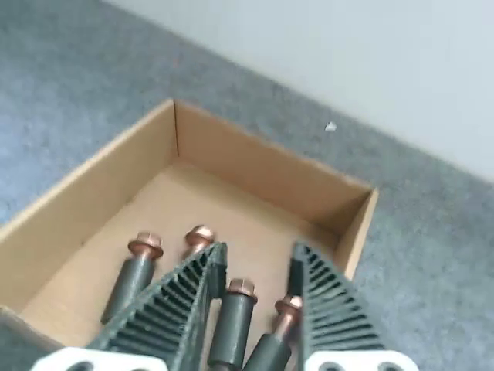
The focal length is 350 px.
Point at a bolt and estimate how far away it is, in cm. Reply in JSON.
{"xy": [199, 237], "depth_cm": 19.9}
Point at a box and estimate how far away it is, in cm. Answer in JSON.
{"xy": [184, 169], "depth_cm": 26.9}
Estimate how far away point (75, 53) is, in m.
0.36
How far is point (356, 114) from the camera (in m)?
0.35
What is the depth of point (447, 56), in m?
0.28
